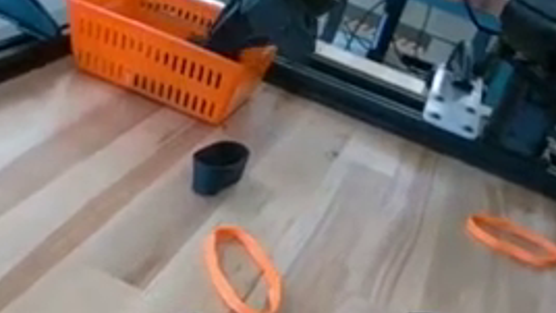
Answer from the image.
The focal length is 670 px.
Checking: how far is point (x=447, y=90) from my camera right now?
27 inches
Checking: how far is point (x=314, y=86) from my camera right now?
25 inches
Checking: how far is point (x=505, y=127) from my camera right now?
23 inches
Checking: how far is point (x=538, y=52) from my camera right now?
22 inches
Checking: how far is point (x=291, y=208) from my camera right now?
17 inches
